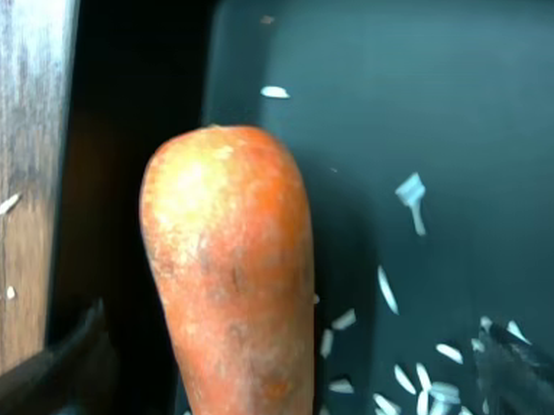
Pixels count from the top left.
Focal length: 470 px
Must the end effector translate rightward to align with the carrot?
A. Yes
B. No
B
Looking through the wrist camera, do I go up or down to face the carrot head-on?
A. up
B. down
A
